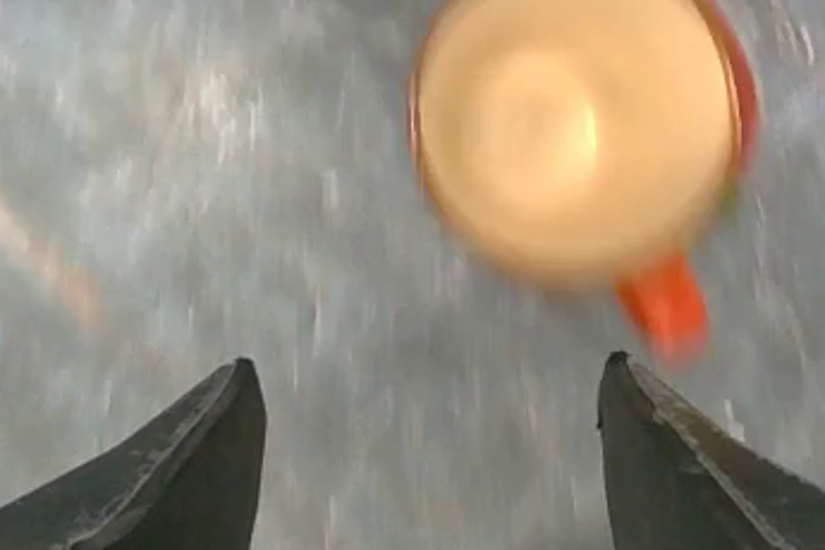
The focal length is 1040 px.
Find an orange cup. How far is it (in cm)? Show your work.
Pixel: (584, 92)
Edges: (410, 95), (739, 172)
Span in the image = sqrt((739 - 410)**2 + (172 - 95)**2) = 338 px
Real span ~ 6.5 cm
Distance = focal length * real span / span in the image = 1040 * 6.5 / 338 = 20.0 cm
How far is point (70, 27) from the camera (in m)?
0.24
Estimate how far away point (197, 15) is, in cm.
24.4
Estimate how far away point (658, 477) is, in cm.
11.4
